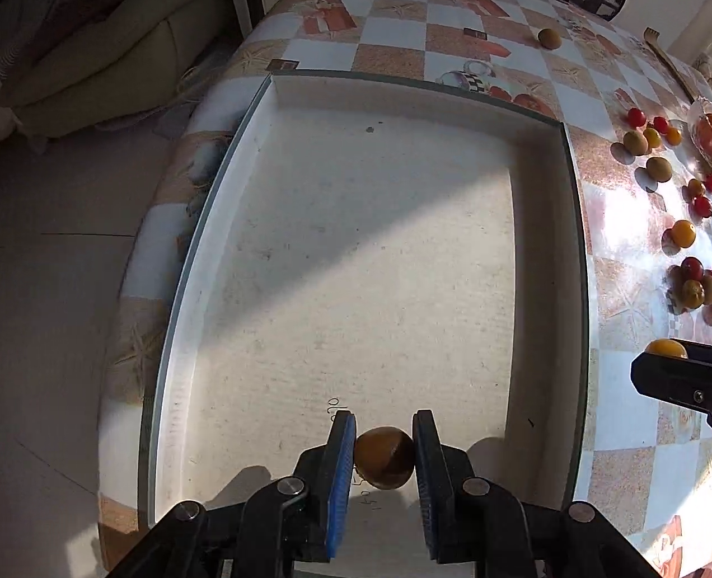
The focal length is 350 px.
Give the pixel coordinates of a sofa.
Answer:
(118, 50)

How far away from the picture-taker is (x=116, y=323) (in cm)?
18.6

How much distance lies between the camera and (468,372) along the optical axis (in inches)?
6.82

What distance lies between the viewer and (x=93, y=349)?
0.753 meters

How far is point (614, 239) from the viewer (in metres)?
0.203

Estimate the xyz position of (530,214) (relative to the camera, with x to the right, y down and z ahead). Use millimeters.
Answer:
(114, -52, 204)

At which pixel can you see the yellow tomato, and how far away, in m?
[667, 348], 0.110 m

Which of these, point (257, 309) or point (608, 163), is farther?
point (608, 163)

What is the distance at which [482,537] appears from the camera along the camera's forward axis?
5.5 cm

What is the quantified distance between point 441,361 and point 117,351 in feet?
0.650

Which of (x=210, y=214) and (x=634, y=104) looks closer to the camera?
(x=210, y=214)

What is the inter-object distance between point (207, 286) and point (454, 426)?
0.519 ft

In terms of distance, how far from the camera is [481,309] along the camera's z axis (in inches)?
7.24

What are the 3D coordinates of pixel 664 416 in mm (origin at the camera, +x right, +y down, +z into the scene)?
(220, 84, 160)

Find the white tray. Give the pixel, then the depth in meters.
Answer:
[281, 89], 0.219 meters

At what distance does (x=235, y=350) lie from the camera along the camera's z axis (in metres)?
0.180

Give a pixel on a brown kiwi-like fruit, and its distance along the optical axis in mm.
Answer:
[384,457], 109 mm

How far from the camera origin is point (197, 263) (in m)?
0.172

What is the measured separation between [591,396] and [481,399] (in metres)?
0.079

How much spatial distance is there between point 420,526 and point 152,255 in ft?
0.752

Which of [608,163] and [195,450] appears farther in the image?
[608,163]
